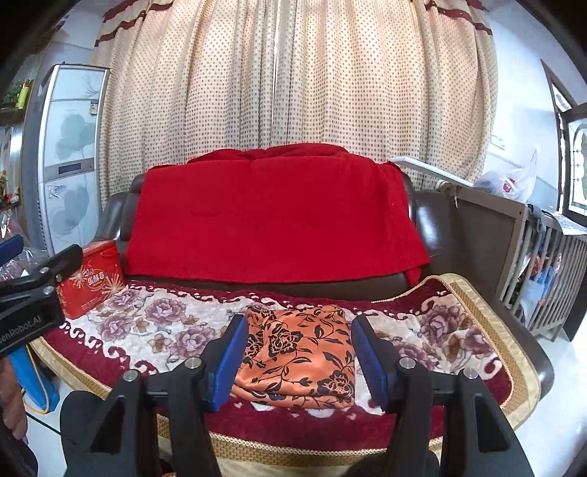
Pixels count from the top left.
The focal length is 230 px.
point (115, 238) camera range: 95.6 cm
which nearer point (325, 174) vs point (118, 174): Point (325, 174)
distance from camera to point (258, 383): 32.8 cm
point (365, 161) camera depth: 81.7 cm
point (344, 164) range from camera: 81.4 cm
point (325, 174) ↔ point (274, 335) distance: 62.2 cm
